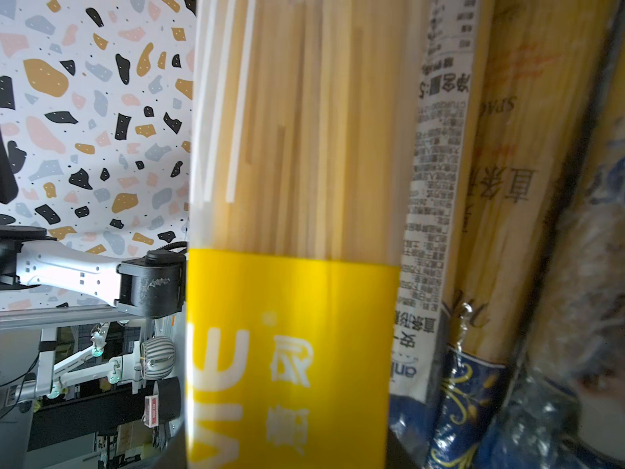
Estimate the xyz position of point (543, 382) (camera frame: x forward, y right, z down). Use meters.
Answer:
(0.117, 0.091, 0.055)

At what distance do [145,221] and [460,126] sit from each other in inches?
27.56

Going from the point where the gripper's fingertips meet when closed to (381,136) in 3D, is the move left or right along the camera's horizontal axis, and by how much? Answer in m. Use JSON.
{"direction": "right", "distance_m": 0.027}

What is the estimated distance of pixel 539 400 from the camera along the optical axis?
0.117 metres

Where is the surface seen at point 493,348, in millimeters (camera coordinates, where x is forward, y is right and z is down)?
(132, 82, 49)

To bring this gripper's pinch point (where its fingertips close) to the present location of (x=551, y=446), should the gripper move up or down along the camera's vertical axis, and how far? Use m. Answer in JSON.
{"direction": "down", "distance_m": 0.026}

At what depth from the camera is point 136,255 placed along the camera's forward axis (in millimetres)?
638

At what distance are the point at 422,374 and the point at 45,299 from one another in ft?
2.597

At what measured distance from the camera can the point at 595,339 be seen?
10.7 cm

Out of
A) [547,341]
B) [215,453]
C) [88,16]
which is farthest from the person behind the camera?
[88,16]

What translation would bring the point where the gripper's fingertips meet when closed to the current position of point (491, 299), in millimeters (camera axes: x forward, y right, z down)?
(38, 93, -22)

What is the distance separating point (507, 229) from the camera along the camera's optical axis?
129mm

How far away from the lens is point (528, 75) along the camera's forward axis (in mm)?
126

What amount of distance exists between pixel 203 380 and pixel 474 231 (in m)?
0.133

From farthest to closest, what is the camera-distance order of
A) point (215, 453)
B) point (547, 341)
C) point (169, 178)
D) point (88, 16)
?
point (169, 178), point (88, 16), point (547, 341), point (215, 453)

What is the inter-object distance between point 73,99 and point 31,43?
0.312 feet

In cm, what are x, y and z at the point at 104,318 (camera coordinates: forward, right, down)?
(61.8, -53.5, 20.3)

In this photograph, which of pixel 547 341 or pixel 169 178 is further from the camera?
pixel 169 178

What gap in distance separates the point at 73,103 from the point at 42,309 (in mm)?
443

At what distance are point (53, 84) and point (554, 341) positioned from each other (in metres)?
0.753

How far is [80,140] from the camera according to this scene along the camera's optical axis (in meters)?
0.501

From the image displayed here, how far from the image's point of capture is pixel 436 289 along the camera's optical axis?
0.438 feet

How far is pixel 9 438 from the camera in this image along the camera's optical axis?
554 mm

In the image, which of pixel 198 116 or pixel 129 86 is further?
pixel 129 86

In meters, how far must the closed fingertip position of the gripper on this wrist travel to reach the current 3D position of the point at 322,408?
0.046

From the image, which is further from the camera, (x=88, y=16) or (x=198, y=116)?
(x=88, y=16)

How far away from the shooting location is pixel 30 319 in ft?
1.717
